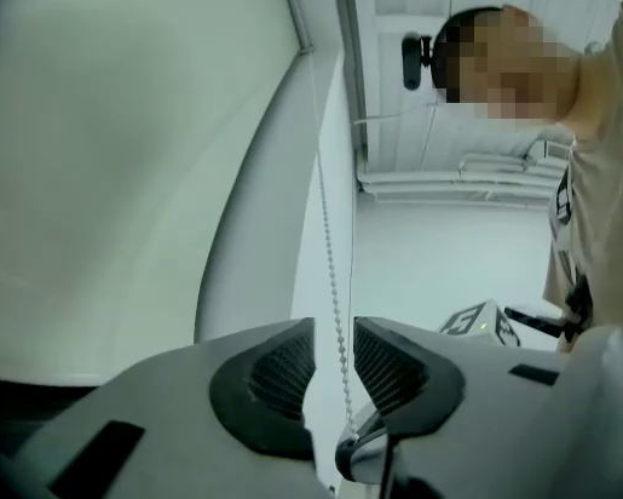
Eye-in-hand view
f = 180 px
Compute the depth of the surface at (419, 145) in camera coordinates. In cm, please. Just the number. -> 150.3
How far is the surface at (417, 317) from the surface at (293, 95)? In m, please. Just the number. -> 1.859
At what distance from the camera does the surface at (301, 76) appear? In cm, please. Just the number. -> 55.2
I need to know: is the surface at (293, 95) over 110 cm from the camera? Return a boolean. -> false
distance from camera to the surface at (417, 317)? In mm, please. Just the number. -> 1488
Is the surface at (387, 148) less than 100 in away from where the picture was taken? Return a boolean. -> true
